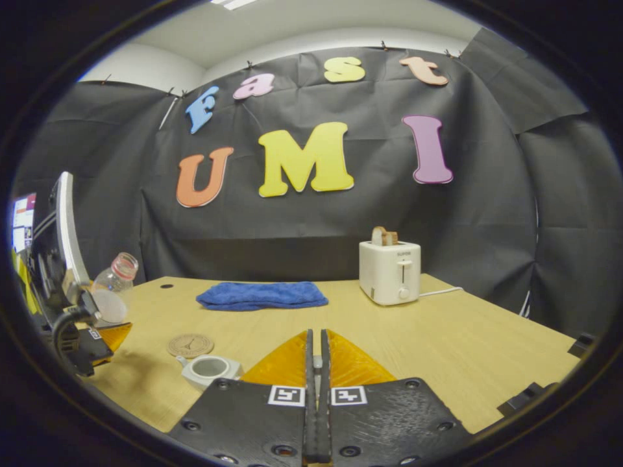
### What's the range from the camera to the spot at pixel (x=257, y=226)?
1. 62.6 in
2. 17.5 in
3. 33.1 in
3. 33.1 in

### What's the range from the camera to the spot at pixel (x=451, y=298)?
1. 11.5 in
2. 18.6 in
2. 18.6 in

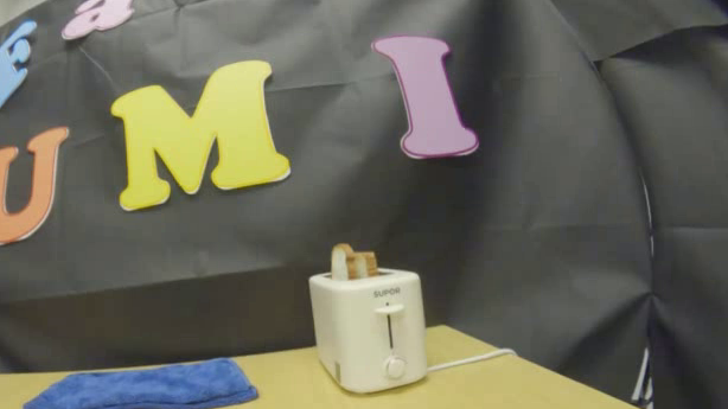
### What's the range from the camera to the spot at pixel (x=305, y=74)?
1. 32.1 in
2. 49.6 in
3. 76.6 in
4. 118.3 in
1. 32.1 in

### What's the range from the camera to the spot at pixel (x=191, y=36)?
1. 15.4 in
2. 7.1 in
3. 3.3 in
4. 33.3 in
4. 33.3 in

